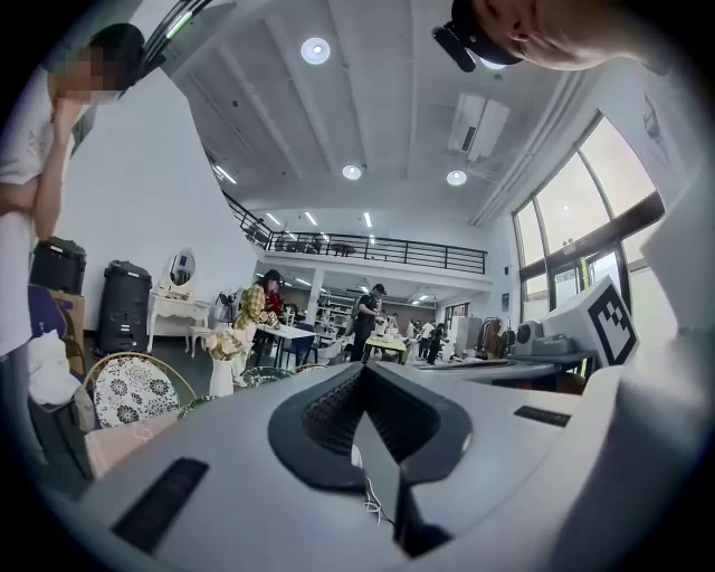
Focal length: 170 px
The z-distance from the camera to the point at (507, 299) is 3.43 metres.
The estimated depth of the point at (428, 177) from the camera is 4.36 metres.
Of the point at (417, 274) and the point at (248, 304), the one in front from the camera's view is the point at (248, 304).
